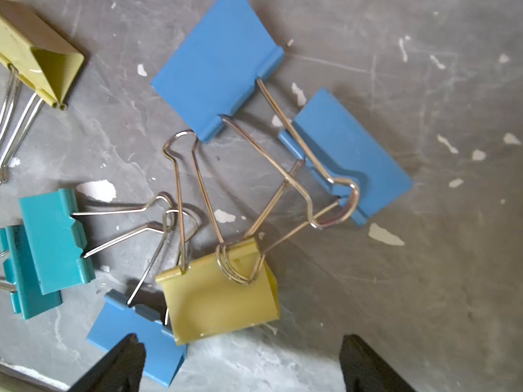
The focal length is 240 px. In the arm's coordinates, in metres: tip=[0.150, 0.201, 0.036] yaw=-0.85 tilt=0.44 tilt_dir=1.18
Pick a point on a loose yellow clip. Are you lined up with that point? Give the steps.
Loose yellow clip: at (217, 297)
Going straight down, the gripper lands at: (243, 332)
Error right in the picture: about -0.012 m
Error up in the picture: about 0.013 m
Picture right, in the arm's axes = (cos(yaw), sin(yaw)) = (cos(-0.85), sin(-0.85)) = (0.660, -0.751)
Picture up, in the arm's axes = (-sin(yaw), cos(yaw)) = (0.751, 0.660)
Move = error right * picture right + error up * picture up = -0.012 * (0.660, -0.751) + 0.013 * (0.751, 0.660) = (0.002, 0.018) m
Target = tip + move = (0.150, 0.201) + (0.002, 0.018) = (0.152, 0.219) m
Length of the move = sqrt(0.002^2 + 0.018^2) = 0.018 m
Lined up (within 0.02 m)? 0.018 < 0.02, so yes
